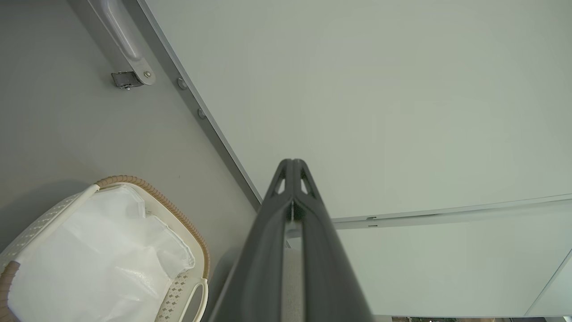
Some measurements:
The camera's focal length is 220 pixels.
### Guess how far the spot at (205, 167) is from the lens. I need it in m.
The camera is 0.721 meters from the spot at (205, 167).

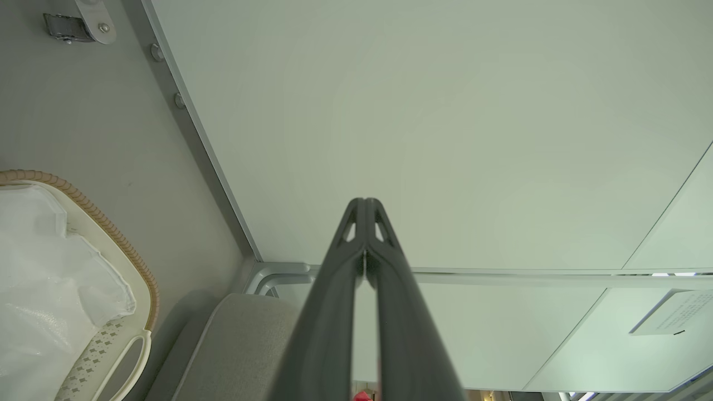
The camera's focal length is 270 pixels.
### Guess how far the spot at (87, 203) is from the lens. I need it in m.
The camera is 0.317 meters from the spot at (87, 203).

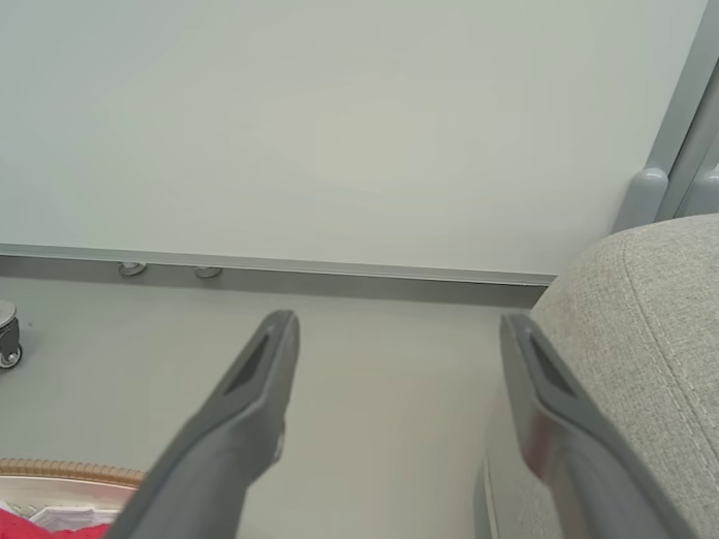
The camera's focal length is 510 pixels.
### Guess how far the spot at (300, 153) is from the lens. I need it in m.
The camera is 0.563 meters from the spot at (300, 153).

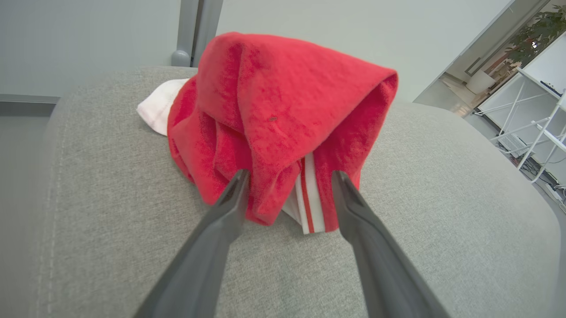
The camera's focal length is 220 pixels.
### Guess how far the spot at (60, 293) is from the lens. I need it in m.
The camera is 0.117 meters from the spot at (60, 293).

